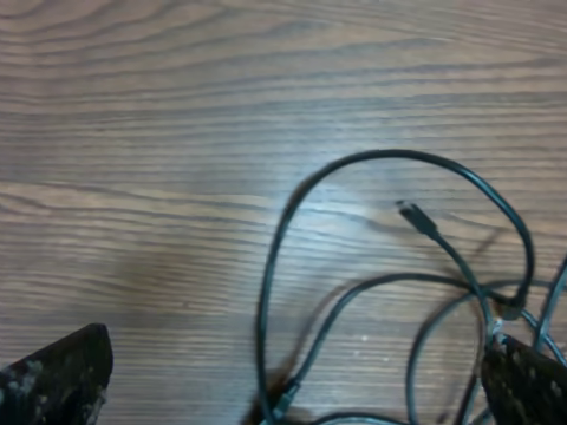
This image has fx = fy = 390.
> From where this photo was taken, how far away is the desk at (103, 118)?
23.5 centimetres
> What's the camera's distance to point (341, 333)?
24.1 centimetres
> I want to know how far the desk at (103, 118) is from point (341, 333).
19.7 centimetres
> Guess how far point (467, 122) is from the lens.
25.9 centimetres
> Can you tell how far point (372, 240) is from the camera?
24.7 centimetres
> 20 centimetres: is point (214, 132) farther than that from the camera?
yes
